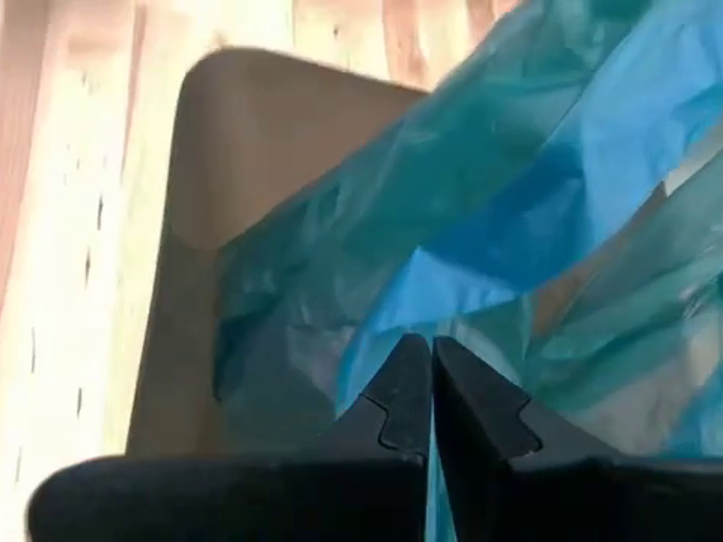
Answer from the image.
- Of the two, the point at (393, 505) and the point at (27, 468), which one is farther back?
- The farther one is the point at (27, 468).
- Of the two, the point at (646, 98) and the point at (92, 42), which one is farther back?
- The farther one is the point at (92, 42).
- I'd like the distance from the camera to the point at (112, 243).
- I'd estimate 0.363m.
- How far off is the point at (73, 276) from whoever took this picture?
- The point at (73, 276) sits about 0.350m away.
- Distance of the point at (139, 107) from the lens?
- It's roughly 0.398m from the lens.
